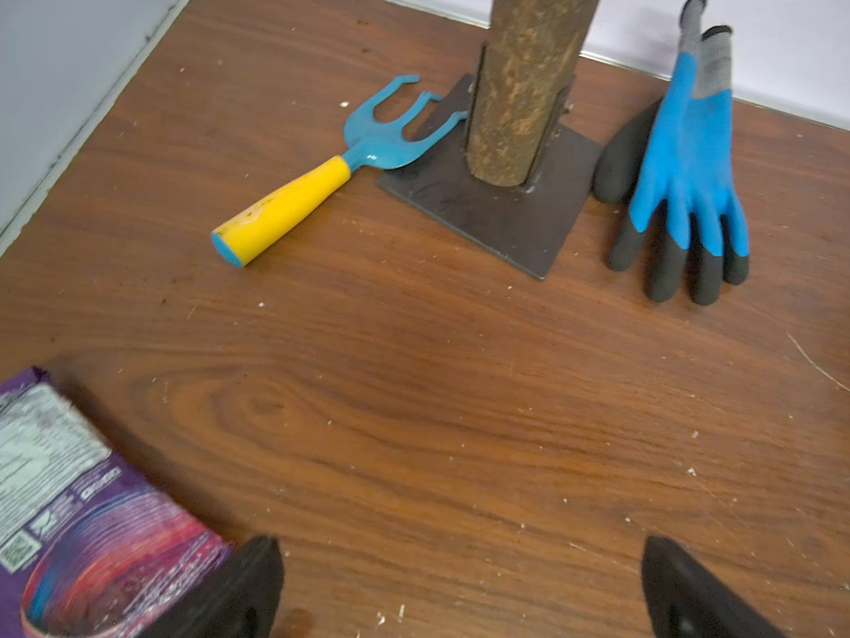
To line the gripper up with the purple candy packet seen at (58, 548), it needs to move 0.184 meters to the left.
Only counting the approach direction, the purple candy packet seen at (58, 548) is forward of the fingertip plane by 0.050 meters.
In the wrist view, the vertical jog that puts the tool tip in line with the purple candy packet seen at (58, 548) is 0.073 meters down.
